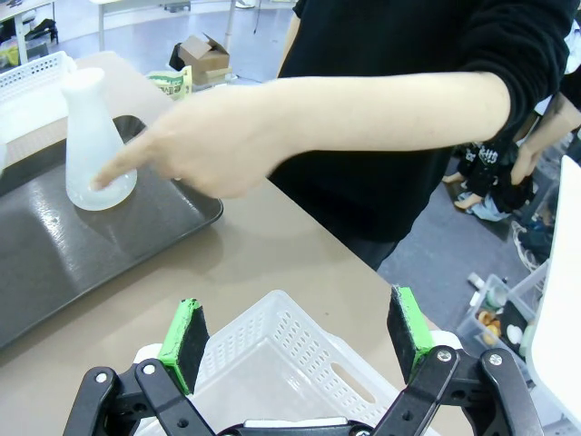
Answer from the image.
farther target (the point at 237,56, the point at 318,125)	point at 237,56
range to the point at 206,159 (inches)	9.3
Distance (the point at 518,50, the point at 87,103) (inches)	18.2
